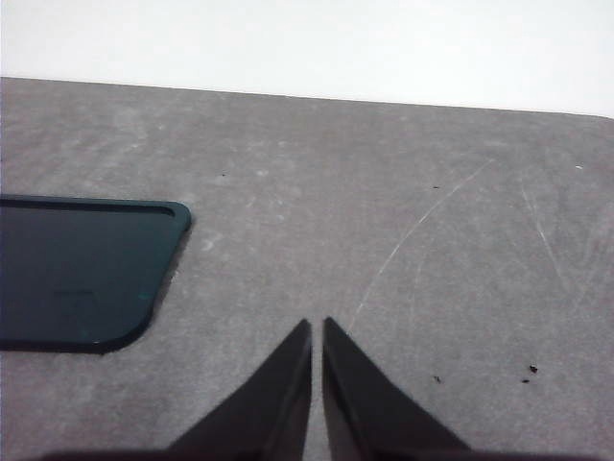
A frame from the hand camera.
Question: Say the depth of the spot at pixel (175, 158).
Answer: around 472 mm

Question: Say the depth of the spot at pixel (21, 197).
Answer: around 373 mm

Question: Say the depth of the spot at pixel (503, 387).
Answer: around 252 mm

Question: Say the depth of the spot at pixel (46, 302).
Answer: around 277 mm

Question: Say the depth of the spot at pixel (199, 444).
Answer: around 68 mm

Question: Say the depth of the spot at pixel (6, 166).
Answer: around 429 mm

